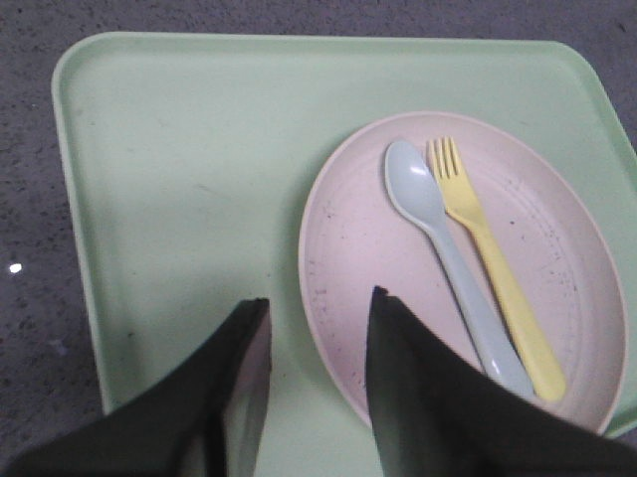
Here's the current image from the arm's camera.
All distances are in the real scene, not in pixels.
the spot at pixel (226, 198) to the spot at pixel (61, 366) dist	103mm
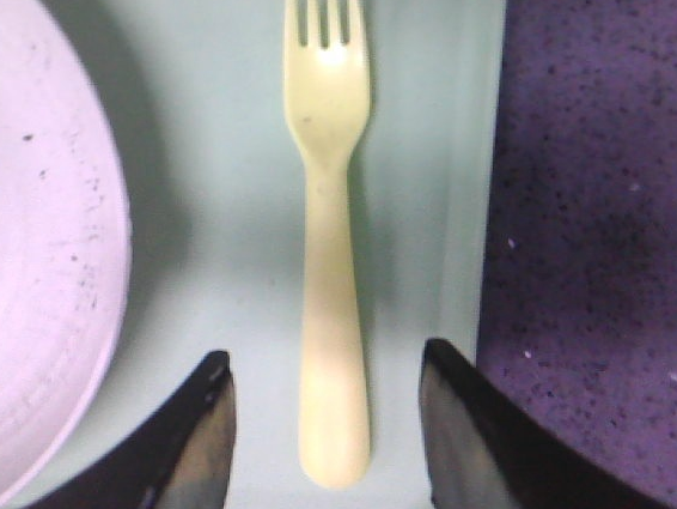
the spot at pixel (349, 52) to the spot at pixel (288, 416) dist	114mm
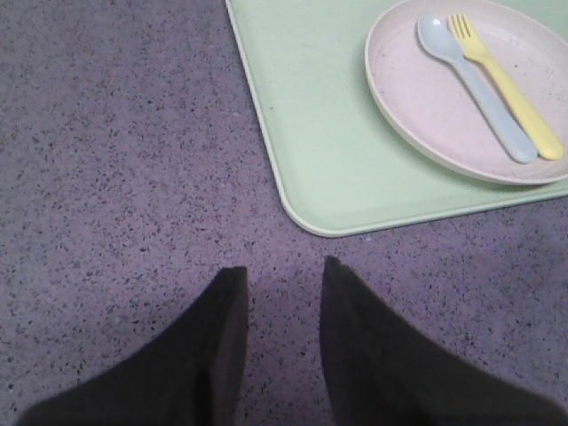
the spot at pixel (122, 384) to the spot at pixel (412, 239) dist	255mm
